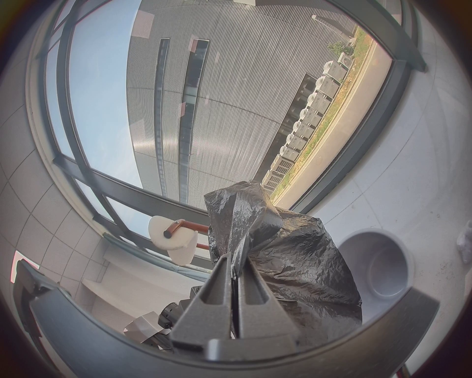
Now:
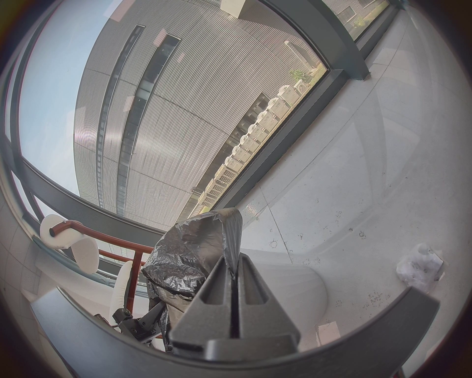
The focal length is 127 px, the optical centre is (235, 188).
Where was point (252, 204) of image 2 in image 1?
[345, 194]
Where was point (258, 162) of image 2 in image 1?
[348, 153]
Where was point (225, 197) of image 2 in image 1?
[314, 188]
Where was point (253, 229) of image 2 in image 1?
[349, 217]
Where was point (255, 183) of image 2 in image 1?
[345, 173]
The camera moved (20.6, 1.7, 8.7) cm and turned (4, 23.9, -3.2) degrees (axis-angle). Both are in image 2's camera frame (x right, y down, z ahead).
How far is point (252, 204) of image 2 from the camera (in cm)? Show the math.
In image 1: (345, 194)
Lens distortion: too large to triangulate
Depth by eye ≈ 59.2 cm
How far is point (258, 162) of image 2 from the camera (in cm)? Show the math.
In image 1: (348, 153)
Lens distortion: too large to triangulate
Depth by eye ≈ 58.2 cm
